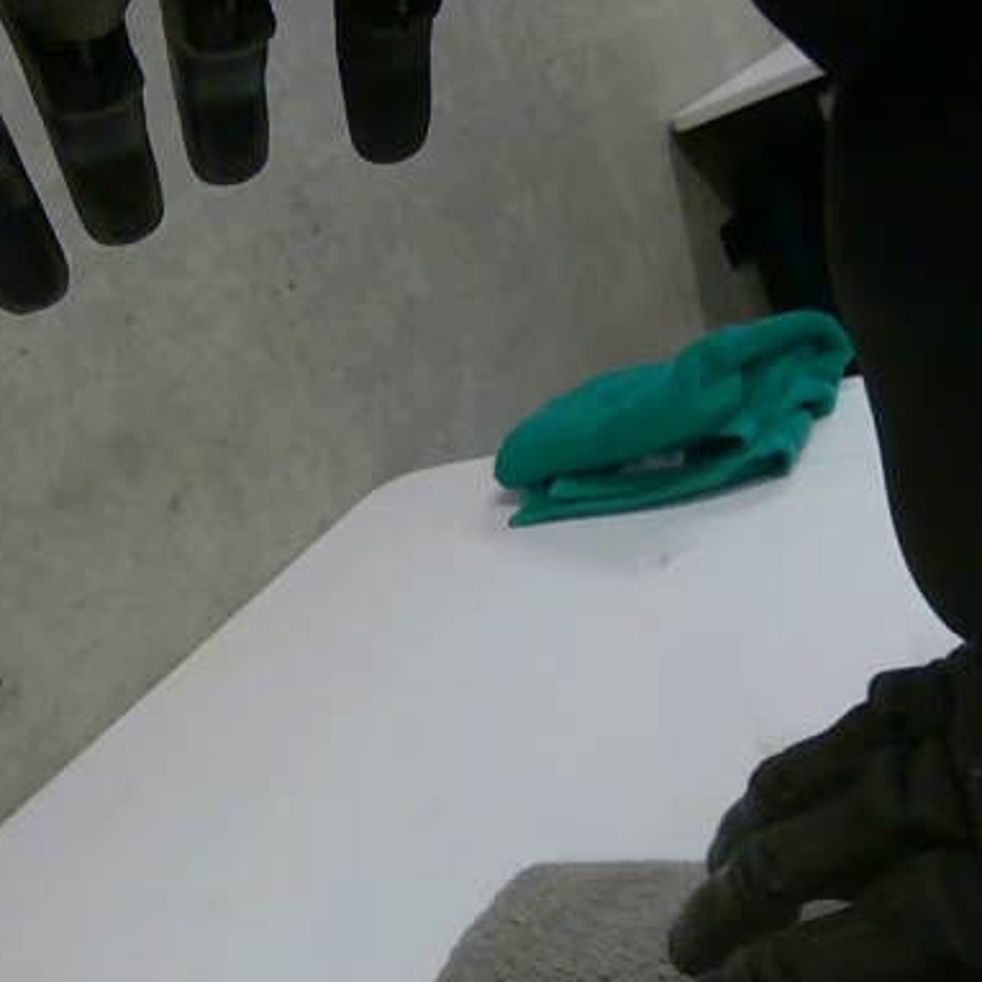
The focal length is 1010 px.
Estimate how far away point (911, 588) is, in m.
0.469
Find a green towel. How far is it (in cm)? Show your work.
Position in the image: (649, 434)
Edge pixels: (497, 469), (839, 379)
Span in the image = √((839 - 497)² + (469 - 379)²) = 354 px
True span ≈ 24.5 cm
Depth = focal length × true span / span in the image = 1010 × 24.5 / 354 = 69.9 cm
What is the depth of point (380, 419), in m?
1.016
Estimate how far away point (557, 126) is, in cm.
135.7
